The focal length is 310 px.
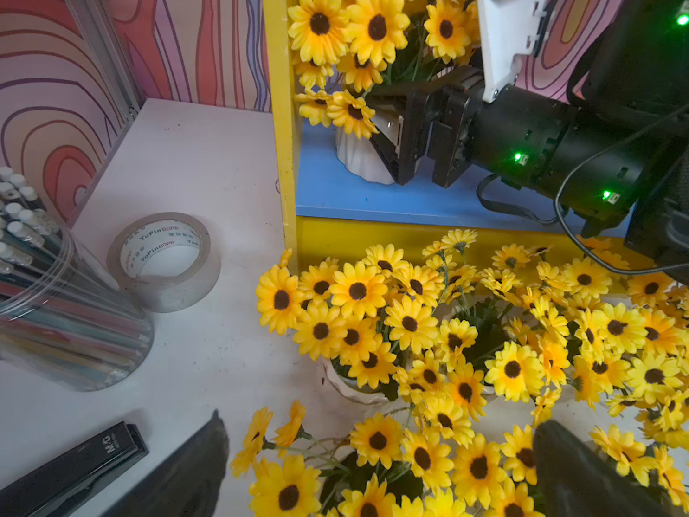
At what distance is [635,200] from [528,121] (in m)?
0.079

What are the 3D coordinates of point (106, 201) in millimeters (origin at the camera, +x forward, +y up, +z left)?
(445, 70, 308)

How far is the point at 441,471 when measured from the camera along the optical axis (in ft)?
0.602

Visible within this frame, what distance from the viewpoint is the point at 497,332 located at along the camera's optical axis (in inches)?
10.25

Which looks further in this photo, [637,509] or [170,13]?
[170,13]

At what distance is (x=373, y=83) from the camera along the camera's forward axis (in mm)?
221

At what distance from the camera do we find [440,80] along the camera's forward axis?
19.9 cm

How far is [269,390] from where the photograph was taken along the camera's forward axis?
331 millimetres

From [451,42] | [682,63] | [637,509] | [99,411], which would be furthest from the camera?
[99,411]

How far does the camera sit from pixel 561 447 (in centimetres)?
7.5

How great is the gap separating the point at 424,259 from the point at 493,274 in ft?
0.248

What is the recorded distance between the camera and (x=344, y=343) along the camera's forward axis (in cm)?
22.4

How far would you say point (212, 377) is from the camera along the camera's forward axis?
0.334 meters

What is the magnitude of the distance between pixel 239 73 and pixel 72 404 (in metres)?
0.498

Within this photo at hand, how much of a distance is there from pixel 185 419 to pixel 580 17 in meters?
0.793

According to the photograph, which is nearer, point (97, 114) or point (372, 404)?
point (372, 404)

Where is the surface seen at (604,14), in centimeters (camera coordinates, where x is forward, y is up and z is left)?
(49.2, 39.6, -45.0)

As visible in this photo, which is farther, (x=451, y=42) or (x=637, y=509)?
(x=451, y=42)

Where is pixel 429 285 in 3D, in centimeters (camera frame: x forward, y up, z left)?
(23.6, -2.0, -6.7)

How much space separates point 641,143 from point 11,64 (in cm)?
60.8

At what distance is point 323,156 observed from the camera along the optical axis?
0.316m

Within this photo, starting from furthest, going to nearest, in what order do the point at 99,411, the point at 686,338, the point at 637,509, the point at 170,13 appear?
1. the point at 170,13
2. the point at 99,411
3. the point at 686,338
4. the point at 637,509

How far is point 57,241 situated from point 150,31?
1.472 ft
